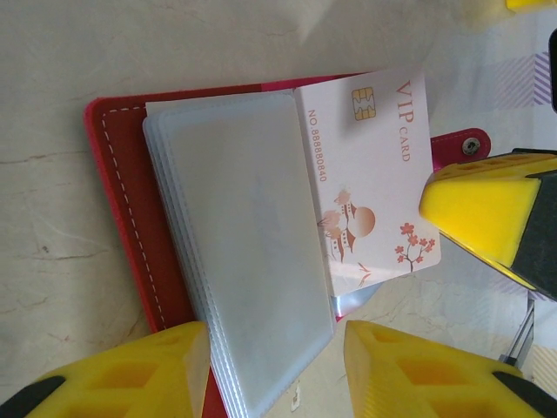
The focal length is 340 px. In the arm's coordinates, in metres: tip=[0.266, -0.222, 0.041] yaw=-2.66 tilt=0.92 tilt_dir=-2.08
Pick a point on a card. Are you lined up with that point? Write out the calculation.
Card: pixel (364, 122)
Where the gripper would land if lowered straight down: (248, 330)
Offset right in the picture ≈ 0.052 m
Offset up in the picture ≈ 0.069 m
Picture right, in the arm's axes = (cos(yaw), sin(yaw)) = (cos(-2.66), sin(-2.66)) = (-0.886, -0.463)
Picture up, in the arm's axes = (-sin(yaw), cos(yaw)) = (0.463, -0.886)
Move = offset right * picture right + offset up * picture up = 0.052 * (-0.886, -0.463) + 0.069 * (0.463, -0.886) = (-0.014, -0.085) m
Target = tip + move = (0.266, -0.222) + (-0.014, -0.085) = (0.252, -0.307) m
Length of the move = sqrt((-0.014)^2 + (-0.085)^2) = 0.086 m
Lined up (within 0.02 m)? 0.086 >= 0.02, so no
